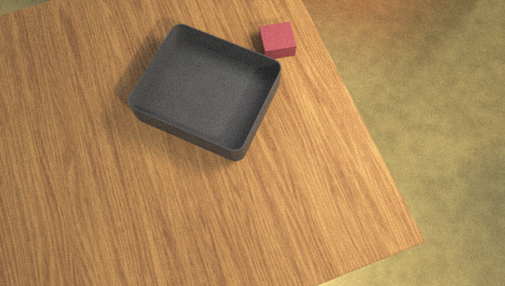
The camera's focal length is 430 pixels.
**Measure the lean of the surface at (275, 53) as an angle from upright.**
0°.

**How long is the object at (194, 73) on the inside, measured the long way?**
22 centimetres.

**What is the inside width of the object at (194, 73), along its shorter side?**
19 centimetres.

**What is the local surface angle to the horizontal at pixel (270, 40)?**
0°.

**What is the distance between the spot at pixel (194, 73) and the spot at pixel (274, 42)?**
17 centimetres.

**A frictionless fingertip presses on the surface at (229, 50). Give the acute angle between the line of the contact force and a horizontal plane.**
0°.

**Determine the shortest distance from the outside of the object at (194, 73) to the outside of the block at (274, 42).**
2 centimetres.

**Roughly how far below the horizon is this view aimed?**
69°.

